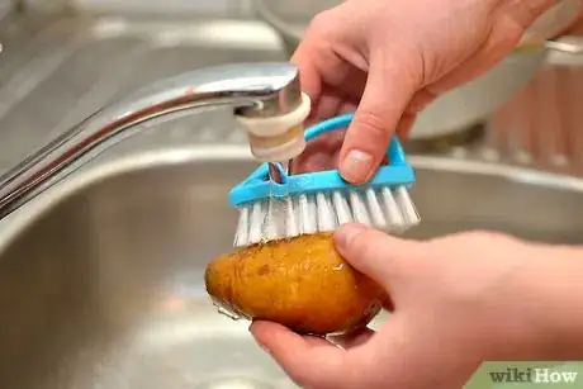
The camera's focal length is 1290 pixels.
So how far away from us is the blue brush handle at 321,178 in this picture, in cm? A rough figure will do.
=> About 69 centimeters from the camera.
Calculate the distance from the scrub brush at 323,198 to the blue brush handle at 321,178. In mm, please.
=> 11 millimeters or so.
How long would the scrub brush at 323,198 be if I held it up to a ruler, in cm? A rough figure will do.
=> I'd say 10 centimeters.
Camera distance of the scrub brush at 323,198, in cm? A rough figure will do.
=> The camera is 69 centimeters from the scrub brush at 323,198.
